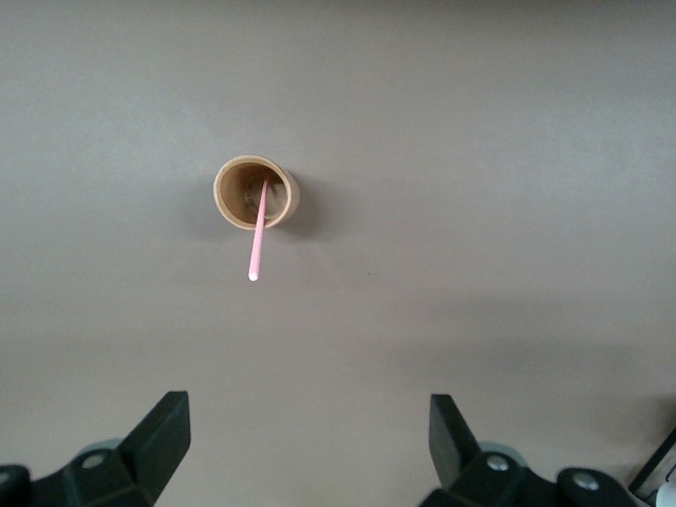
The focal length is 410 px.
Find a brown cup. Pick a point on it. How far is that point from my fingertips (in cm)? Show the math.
Where the fingertips would meet: pixel (313, 404), depth ~ 16.4 cm
Brown cup: pixel (238, 185), depth ~ 49.0 cm
Ahead = object depth - fingertip depth = 49.0 - 16.4 = 32.6 cm
Right of the fingertips ~ -11.2 cm
Down from the fingertips ~ -14.3 cm
Distance = sqrt(ahead**2 + right**2 + down**2) = sqrt(32.6**2 + (-11.2)**2 + (-14.3)**2) = 37.3 cm
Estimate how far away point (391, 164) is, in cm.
54.9
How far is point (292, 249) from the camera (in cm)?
56.5
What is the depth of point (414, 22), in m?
0.53
